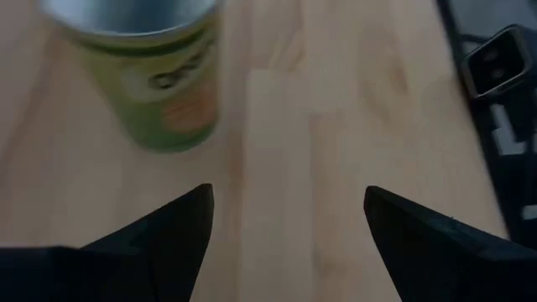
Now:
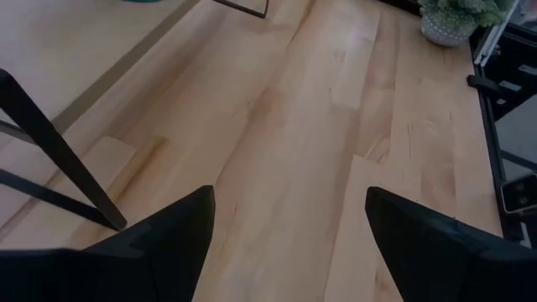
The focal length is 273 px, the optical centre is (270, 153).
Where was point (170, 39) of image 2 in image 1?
out of view
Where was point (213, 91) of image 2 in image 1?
out of view
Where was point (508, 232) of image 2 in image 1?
[481, 123]
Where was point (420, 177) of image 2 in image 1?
[356, 77]
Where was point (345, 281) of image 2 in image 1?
[266, 283]
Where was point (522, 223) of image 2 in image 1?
[497, 106]
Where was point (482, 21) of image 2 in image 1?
out of view
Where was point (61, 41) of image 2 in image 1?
out of view
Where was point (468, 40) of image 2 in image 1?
out of view
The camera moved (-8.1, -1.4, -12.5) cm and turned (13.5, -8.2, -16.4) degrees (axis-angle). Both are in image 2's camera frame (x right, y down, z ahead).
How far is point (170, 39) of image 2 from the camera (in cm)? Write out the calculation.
Same point in image 1: out of view, so can't triangulate
Estimated depth ≈ 39.8 cm
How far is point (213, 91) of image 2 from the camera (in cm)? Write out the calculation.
Same point in image 1: out of view, so can't triangulate
Estimated depth ≈ 36.2 cm
